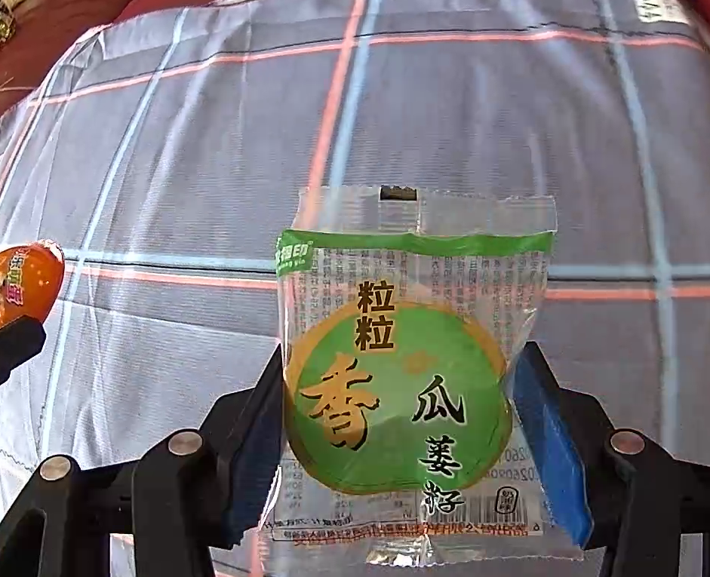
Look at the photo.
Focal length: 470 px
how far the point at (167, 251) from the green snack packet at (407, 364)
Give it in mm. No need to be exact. 203 millimetres
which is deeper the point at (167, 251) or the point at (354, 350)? the point at (167, 251)
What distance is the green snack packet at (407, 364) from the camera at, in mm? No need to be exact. 95 millimetres
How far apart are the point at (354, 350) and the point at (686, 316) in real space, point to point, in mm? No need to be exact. 161 millimetres
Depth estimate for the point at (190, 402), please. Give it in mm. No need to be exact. 221 millimetres
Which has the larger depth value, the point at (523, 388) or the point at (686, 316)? the point at (686, 316)
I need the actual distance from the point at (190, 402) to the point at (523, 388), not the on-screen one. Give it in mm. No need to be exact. 177 millimetres
